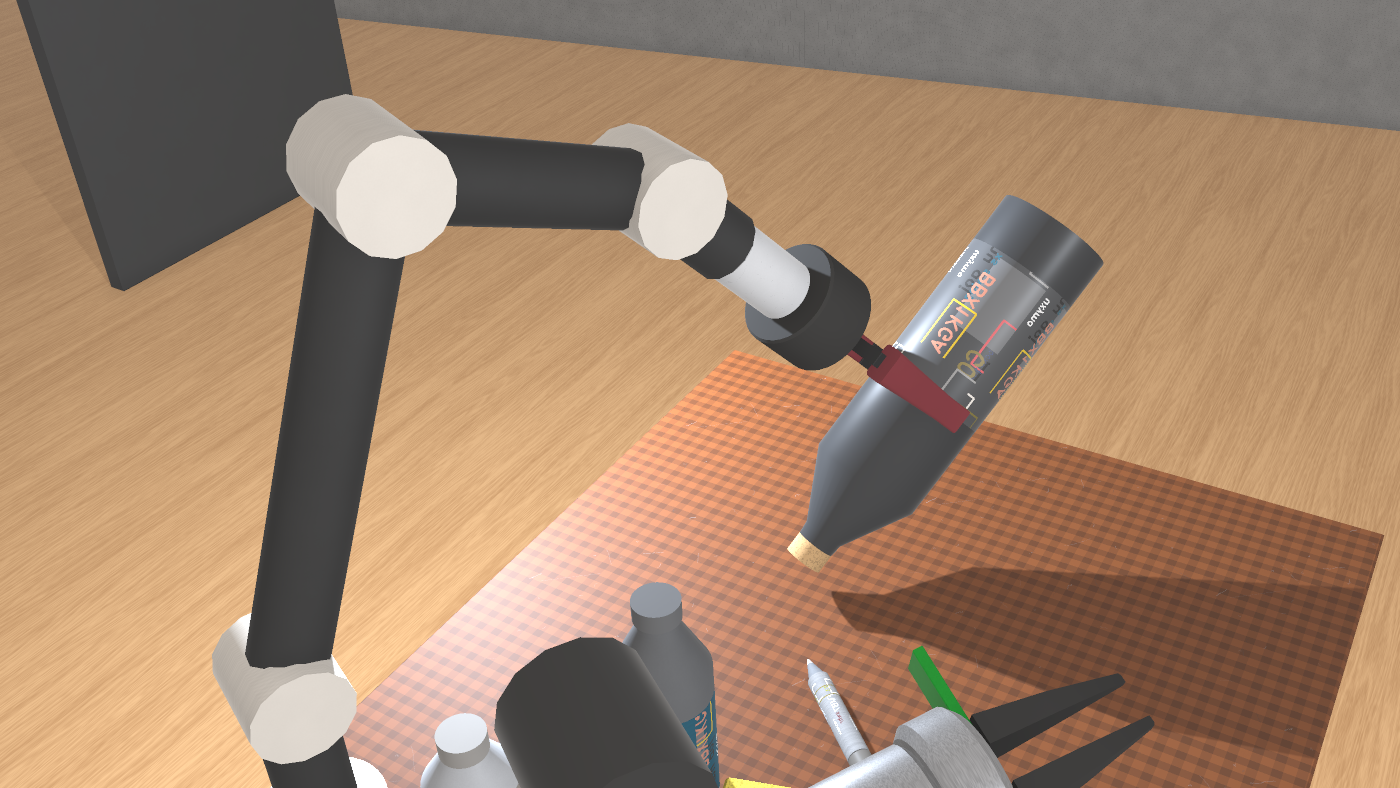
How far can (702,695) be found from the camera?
795 mm

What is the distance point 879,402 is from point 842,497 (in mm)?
75

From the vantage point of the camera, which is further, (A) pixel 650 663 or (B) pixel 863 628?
(B) pixel 863 628

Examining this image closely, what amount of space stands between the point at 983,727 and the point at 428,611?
1.555 meters

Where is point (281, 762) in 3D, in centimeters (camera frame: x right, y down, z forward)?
(-23.9, 21.1, 76.8)

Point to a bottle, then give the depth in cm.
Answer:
(961,358), 96.8 cm

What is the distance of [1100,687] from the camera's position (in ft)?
2.106

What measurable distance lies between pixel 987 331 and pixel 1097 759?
40.8cm

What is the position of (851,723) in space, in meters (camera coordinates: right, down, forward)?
(0.102, 0.222, 0.908)

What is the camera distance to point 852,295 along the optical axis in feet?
2.925

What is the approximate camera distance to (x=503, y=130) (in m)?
3.614

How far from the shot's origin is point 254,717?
2.437 ft

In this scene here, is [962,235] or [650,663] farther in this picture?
[962,235]

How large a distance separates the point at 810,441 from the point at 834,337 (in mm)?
322

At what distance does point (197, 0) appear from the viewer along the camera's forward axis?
2.922 metres

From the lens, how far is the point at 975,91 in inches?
145.34

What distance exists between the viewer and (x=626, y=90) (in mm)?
3814

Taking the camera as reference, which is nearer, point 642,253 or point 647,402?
point 647,402
